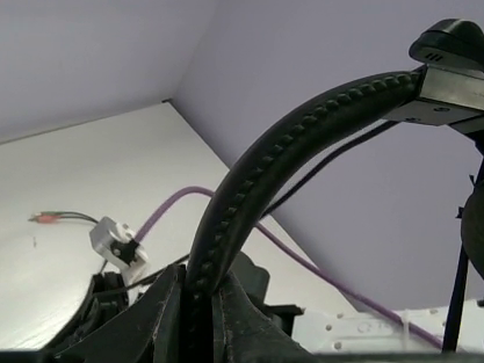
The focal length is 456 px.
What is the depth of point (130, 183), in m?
0.830
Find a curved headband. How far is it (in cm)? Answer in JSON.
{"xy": [306, 131], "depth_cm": 12.0}
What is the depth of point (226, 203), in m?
0.120
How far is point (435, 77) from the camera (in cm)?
12.8
